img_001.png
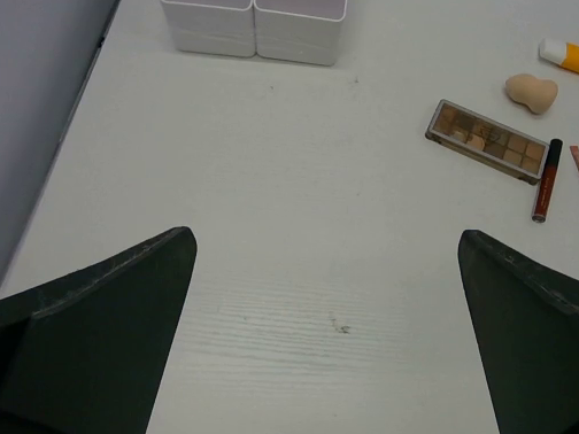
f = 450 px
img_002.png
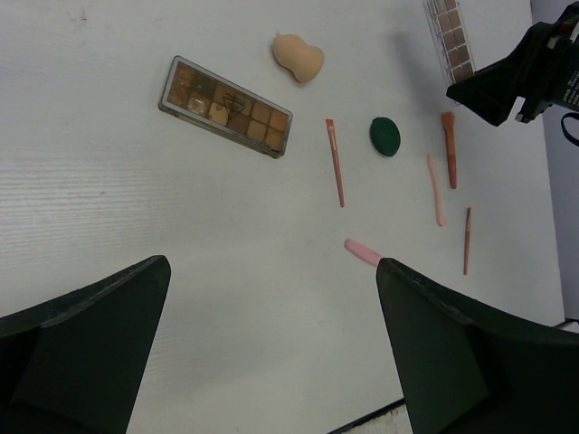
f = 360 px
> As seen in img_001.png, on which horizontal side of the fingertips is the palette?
Right
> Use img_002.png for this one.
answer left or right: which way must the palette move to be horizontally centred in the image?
Right
